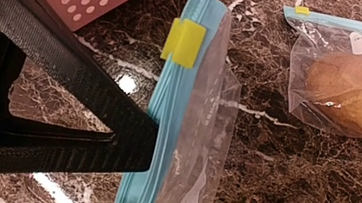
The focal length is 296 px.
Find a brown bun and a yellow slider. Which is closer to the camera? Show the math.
Brown bun: pixel (351, 91), depth ≈ 19.2 cm
Yellow slider: pixel (183, 42), depth ≈ 9.3 cm
Comparison: 9.3 < 19.2
Closer: yellow slider
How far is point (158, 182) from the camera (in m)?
0.10
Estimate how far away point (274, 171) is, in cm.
23.0
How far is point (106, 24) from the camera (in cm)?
29.4
